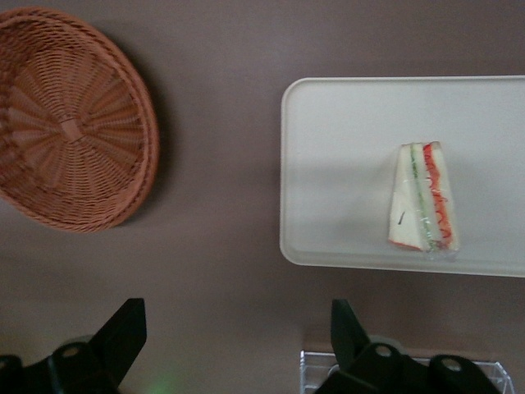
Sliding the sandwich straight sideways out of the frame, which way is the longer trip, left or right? Left.
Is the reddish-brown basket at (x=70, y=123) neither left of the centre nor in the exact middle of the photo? No.
